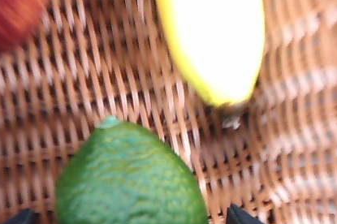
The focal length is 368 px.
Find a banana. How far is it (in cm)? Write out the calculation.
Position in the image: (207, 6)
Endpoints: (163, 26), (263, 7)
Apparent size = sqrt((263 - 163)^2 + (26 - 7)^2) = 102 px
Physical size: about 3.8 cm
Distance = focal length * physical size / apparent size = 368 * 3.8 / 102 = 13.7 cm
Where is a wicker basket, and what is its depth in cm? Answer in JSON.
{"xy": [321, 137], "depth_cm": 13.7}
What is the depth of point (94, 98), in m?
0.164
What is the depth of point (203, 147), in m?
0.167
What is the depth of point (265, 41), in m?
0.150
